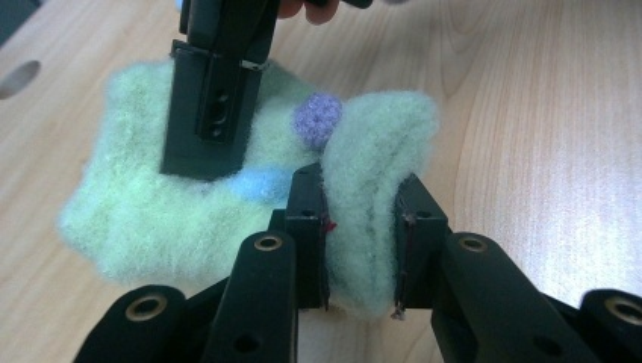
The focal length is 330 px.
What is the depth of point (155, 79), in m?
0.117
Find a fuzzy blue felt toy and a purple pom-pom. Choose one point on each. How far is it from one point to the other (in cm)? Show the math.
Fuzzy blue felt toy: pixel (159, 226), depth ≈ 8.7 cm
Purple pom-pom: pixel (317, 114), depth ≈ 10.1 cm
Gap in the image plane ≈ 5.3 cm
Depth gap = 10.1 - 8.7 = 1.4 cm
Total distance = √(gap in the image plane² + depth gap²) = √(5.3² + 1.4²) = 5.5 cm
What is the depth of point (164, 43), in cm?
26.8
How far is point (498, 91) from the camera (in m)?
0.158
